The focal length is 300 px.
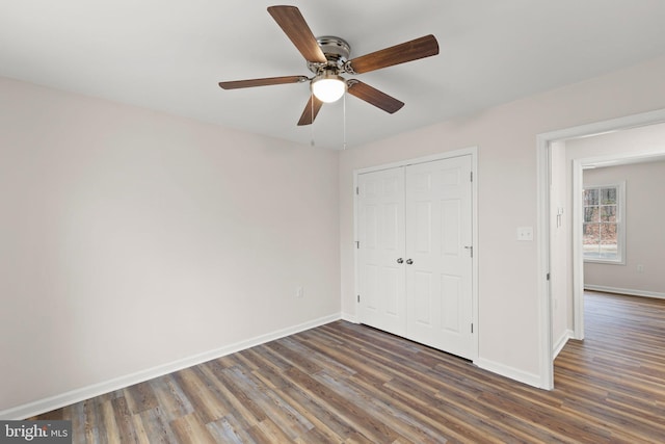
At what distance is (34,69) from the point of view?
6.67 feet

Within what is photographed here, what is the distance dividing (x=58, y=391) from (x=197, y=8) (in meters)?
2.85

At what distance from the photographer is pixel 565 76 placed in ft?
7.22

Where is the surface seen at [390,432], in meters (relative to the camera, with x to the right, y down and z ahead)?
(0.38, 1.38, 1.98)

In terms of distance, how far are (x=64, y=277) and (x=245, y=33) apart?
2260 millimetres

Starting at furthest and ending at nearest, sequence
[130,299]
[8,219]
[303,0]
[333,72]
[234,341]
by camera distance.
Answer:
[234,341], [130,299], [8,219], [333,72], [303,0]

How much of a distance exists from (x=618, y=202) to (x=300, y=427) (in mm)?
6835

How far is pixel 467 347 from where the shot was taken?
2.99m

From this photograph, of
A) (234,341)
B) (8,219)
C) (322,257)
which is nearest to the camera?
(8,219)

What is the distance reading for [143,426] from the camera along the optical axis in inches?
81.2

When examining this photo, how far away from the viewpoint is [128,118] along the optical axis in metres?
2.62

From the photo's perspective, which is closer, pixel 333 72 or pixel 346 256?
pixel 333 72

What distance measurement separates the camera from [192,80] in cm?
221

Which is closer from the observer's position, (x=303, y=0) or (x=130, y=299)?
(x=303, y=0)

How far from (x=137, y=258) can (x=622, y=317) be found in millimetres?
6034

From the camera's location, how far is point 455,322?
122 inches

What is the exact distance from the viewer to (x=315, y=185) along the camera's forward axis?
4.03 meters

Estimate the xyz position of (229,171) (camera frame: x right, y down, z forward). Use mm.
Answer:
(-1105, -544, 3223)

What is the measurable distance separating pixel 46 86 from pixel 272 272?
2542 millimetres

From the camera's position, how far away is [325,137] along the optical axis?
3623 mm

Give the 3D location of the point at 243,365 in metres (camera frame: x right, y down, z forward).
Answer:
(-0.87, 1.40, 2.94)

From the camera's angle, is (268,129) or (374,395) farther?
(268,129)

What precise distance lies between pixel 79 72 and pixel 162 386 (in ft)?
8.23
